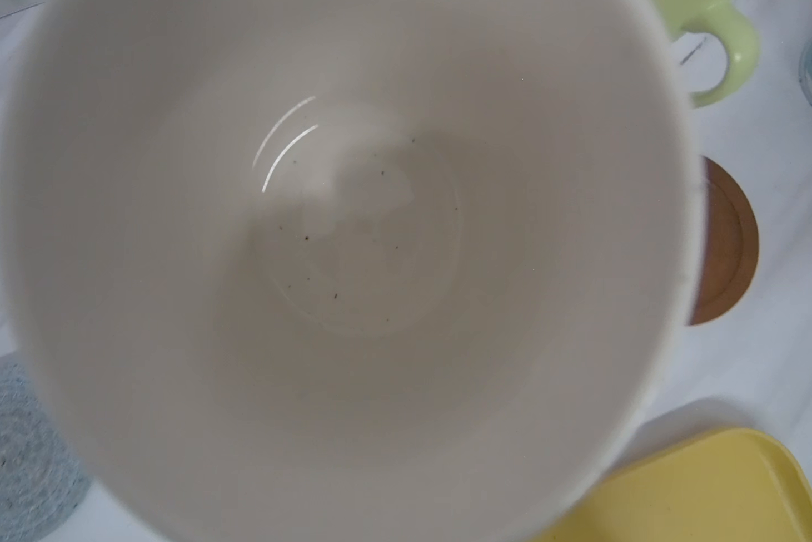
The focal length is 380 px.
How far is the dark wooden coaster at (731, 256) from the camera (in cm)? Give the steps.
True size ≈ 8.2 cm
Edges: (721, 314), (734, 179)
Size in pixels = √((734 − 721)² + (314 − 179)²) = 136 px
Depth = focal length × true size / size in pixels = 380 × 8.2 / 136 = 22.9 cm
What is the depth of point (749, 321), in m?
0.24
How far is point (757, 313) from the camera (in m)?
0.24
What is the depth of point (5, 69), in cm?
27.7
